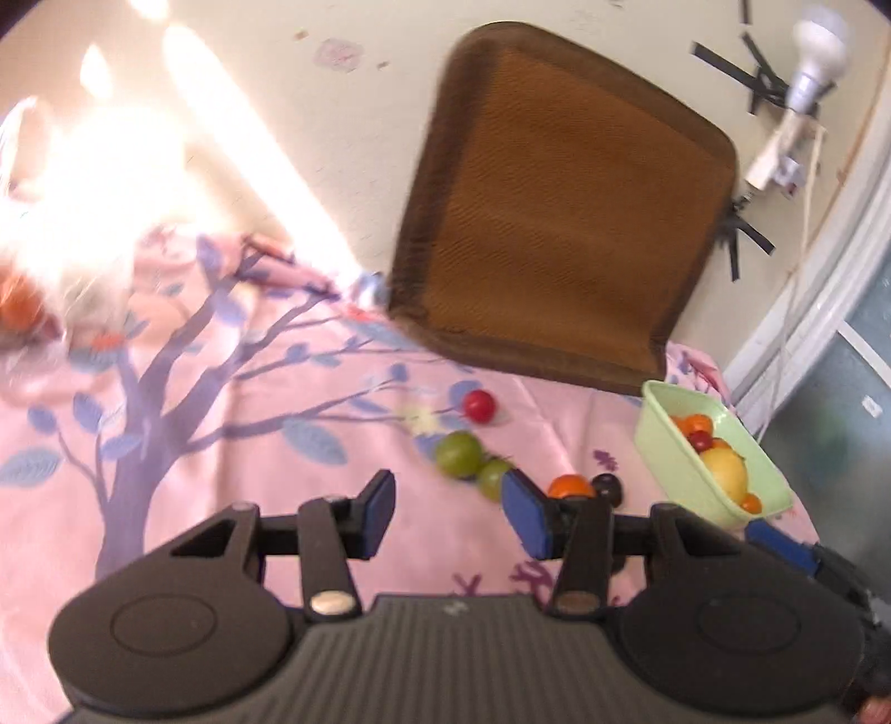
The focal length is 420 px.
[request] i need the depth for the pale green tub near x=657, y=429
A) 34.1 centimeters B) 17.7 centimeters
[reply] A
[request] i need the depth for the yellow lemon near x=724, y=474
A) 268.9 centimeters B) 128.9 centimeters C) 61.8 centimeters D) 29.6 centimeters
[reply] D
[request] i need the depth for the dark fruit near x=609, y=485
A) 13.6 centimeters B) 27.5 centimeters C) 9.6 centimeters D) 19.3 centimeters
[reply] B
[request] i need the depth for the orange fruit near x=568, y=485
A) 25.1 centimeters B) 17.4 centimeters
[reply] A
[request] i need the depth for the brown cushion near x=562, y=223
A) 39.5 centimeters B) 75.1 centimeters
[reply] A
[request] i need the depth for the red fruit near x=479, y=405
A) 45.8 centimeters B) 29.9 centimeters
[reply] B
